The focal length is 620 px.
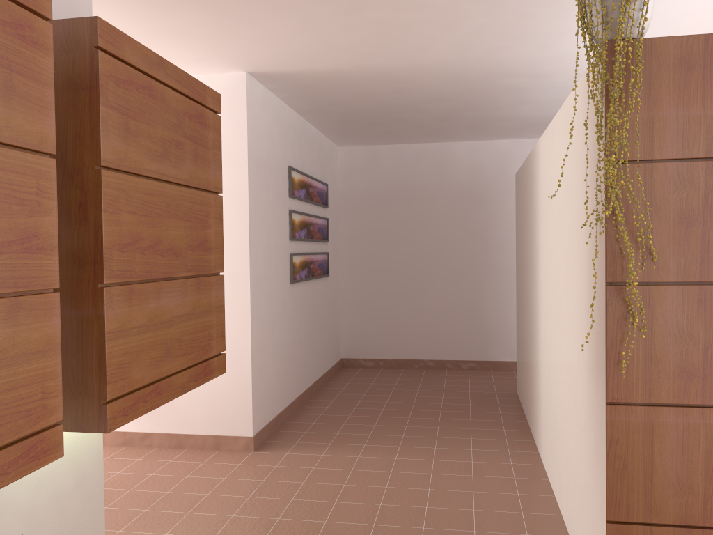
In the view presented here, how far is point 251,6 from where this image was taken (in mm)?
2962

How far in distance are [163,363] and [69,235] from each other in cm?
56

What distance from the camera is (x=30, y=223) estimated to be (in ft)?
4.85

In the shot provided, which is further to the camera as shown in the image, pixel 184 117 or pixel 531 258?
pixel 531 258

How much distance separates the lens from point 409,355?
22.7 ft

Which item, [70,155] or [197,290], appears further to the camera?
[197,290]

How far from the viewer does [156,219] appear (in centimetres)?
208

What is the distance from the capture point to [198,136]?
7.93ft

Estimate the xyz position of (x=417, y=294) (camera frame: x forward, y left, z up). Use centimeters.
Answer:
(687, -68, -30)

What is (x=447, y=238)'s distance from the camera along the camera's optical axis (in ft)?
22.3

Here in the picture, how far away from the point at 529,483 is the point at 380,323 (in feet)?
11.8

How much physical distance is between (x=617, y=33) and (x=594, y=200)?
0.57 metres

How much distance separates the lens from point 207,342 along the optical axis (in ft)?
8.17

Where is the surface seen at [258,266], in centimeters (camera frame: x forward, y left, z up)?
(424, 67, 1)

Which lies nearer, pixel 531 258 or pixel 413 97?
pixel 531 258

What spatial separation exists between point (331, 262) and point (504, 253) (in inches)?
74.2

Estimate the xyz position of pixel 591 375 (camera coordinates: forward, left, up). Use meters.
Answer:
(2.31, -0.88, -0.40)

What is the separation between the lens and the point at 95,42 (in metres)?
1.76

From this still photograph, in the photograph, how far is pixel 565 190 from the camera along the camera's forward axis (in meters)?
2.86

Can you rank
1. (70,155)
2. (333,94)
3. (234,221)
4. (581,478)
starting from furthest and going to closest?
1. (333,94)
2. (234,221)
3. (581,478)
4. (70,155)

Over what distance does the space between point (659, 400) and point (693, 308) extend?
12.7 inches

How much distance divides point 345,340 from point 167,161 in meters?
5.04

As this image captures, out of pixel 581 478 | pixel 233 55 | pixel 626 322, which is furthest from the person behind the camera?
pixel 233 55
